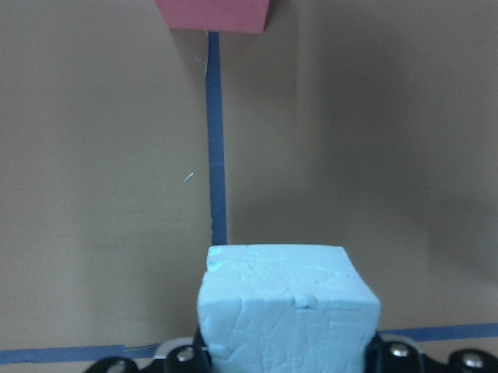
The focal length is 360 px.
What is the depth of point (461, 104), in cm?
24.4
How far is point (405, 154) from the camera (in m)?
0.245
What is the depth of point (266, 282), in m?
0.125
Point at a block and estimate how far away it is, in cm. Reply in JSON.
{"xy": [284, 308], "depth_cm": 11.6}
